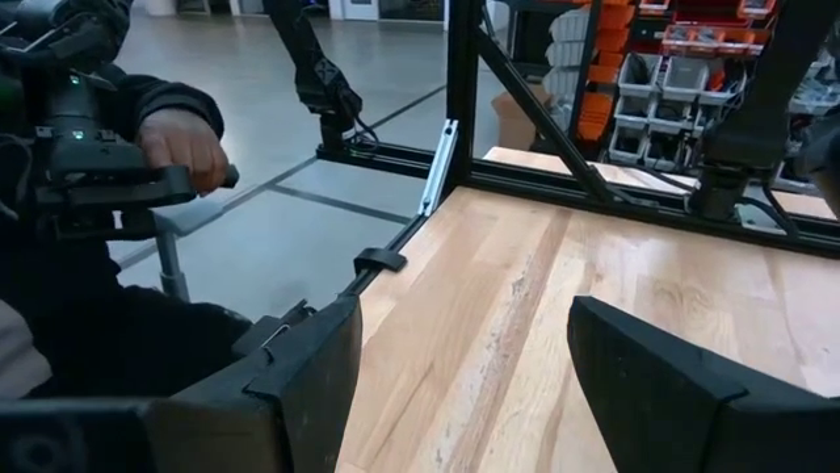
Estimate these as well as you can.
### What is the forward (approach-axis) distance from the jaw tips to the controller at (x=116, y=191)?
about 0.238 metres

### can u tell if the controller at (x=116, y=191) is left or right of gripper
left

